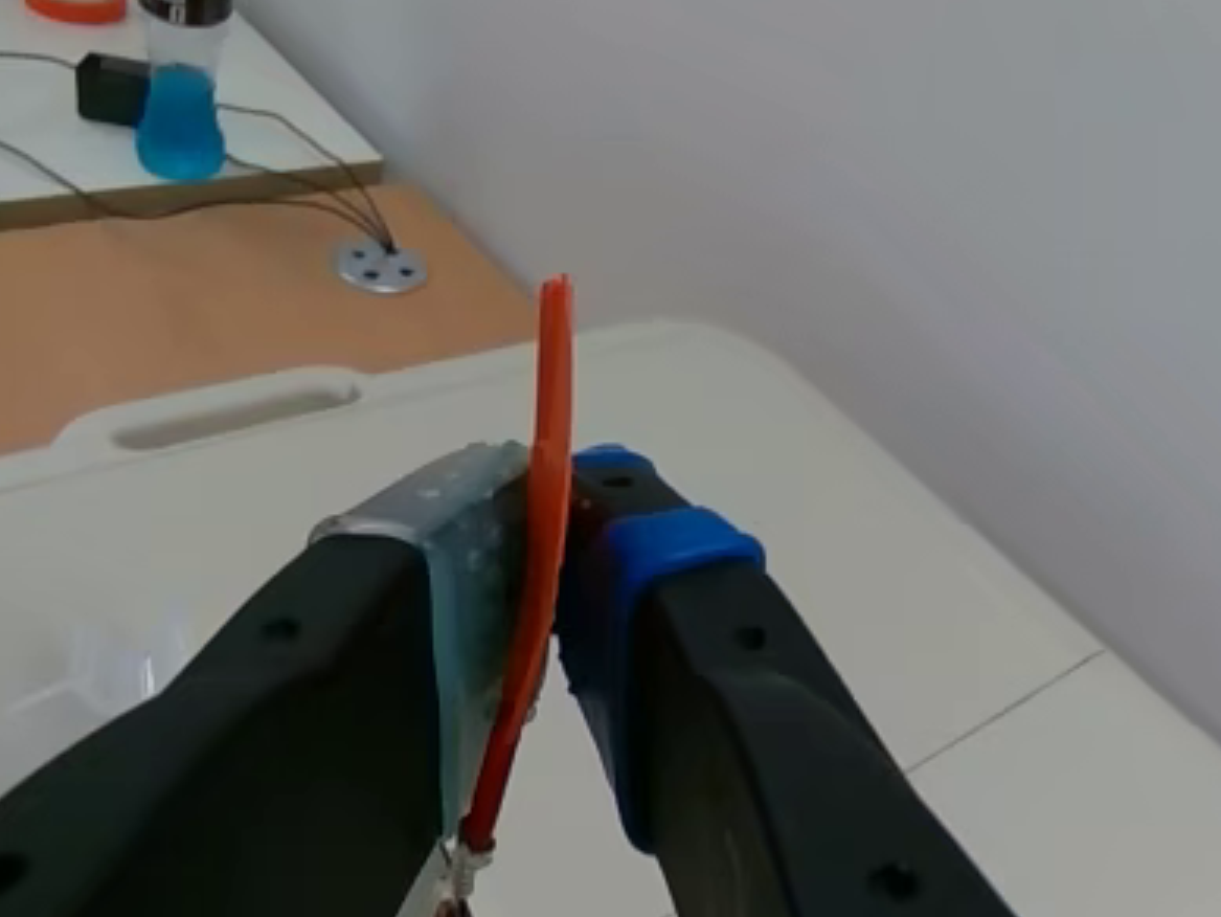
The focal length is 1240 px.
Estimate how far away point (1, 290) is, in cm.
85.1
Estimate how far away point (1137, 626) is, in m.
0.688
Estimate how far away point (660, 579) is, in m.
0.101
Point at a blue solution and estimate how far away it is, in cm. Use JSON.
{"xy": [183, 146], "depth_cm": 99.1}
